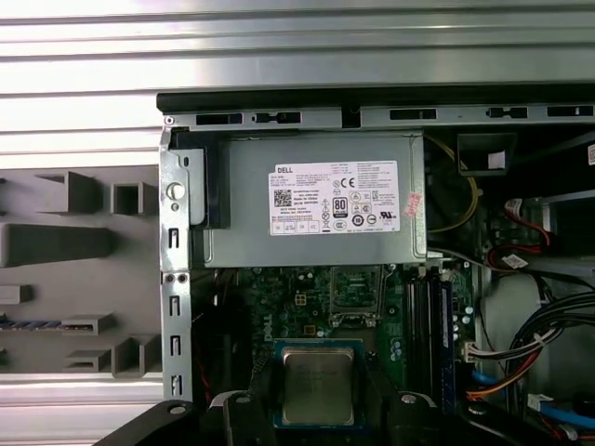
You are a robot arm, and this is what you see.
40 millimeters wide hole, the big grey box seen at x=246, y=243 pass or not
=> no
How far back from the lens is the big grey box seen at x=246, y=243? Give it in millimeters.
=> roughly 220 millimeters
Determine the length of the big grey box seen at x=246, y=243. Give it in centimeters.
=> roughly 11.5 centimeters
